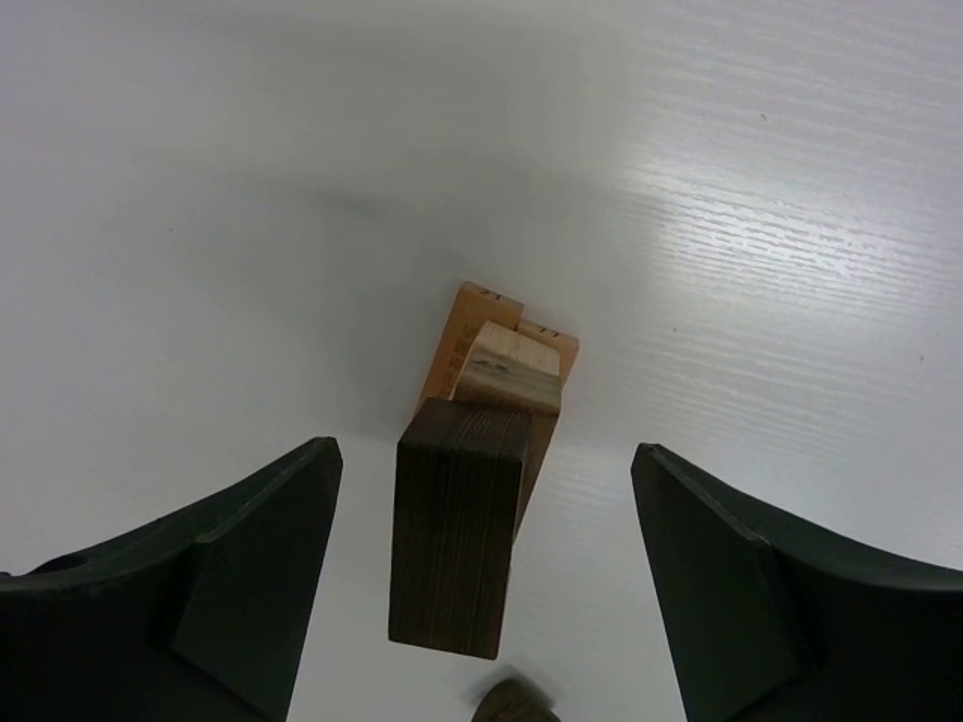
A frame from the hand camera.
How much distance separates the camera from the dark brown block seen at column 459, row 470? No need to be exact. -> 14 centimetres from the camera.
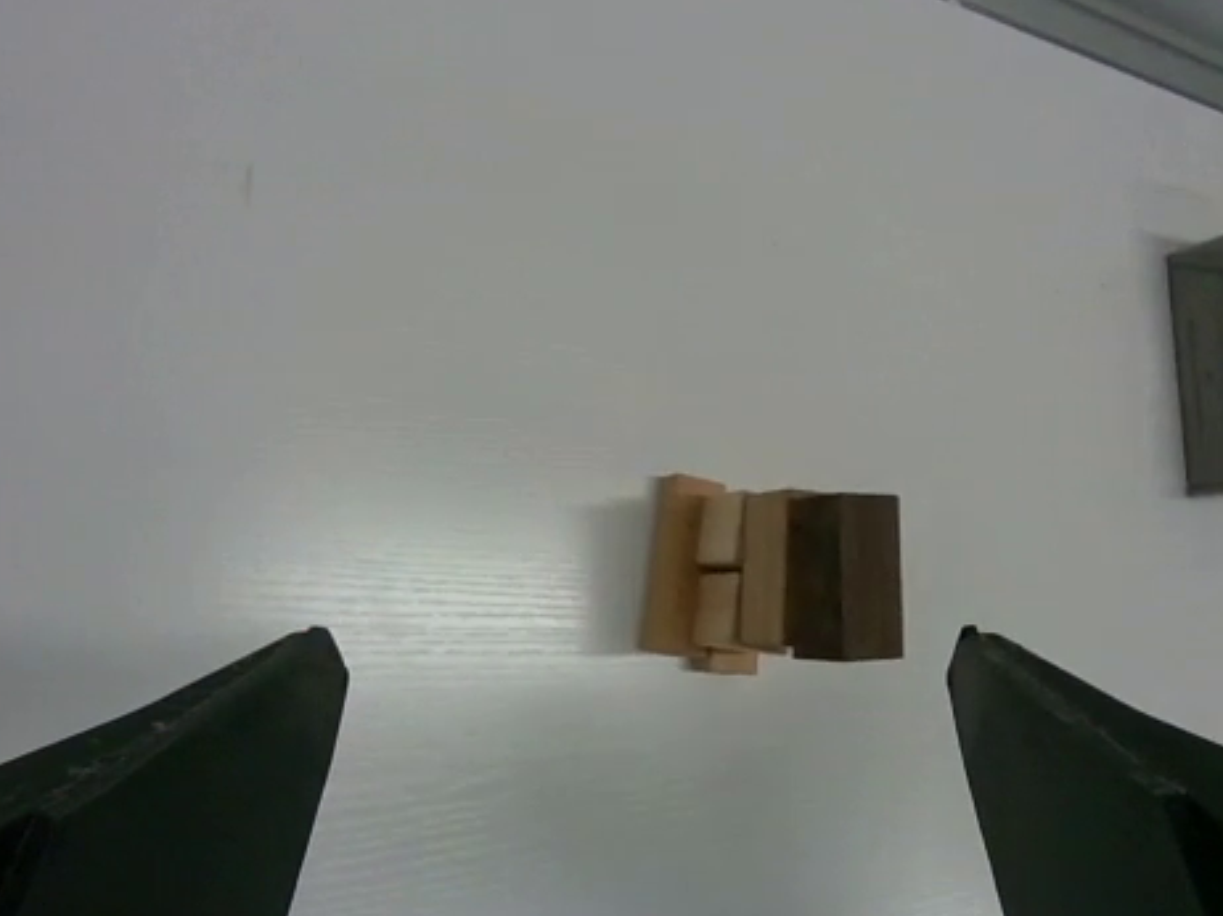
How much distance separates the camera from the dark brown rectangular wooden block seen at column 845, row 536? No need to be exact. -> 37 centimetres from the camera.
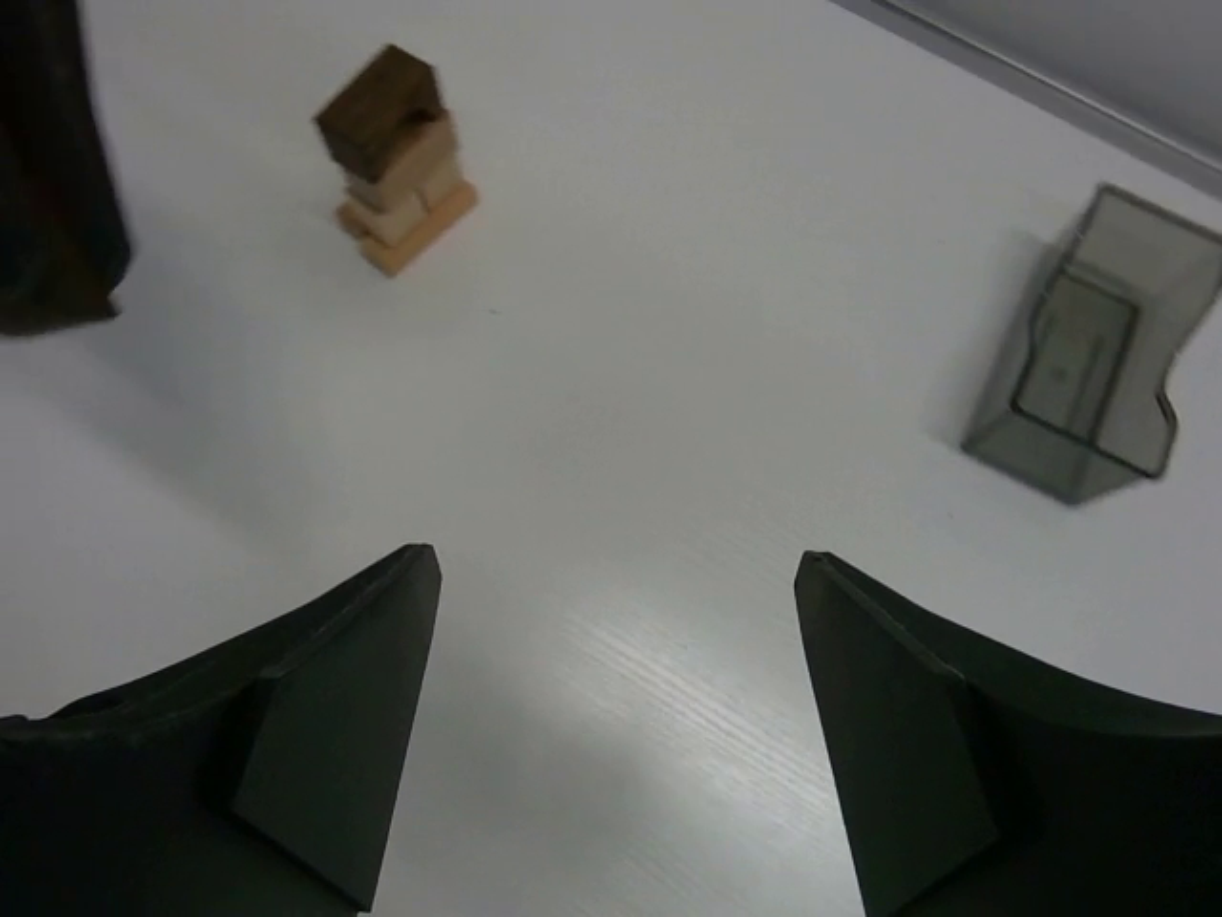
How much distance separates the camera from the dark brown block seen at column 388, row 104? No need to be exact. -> 36 centimetres from the camera.
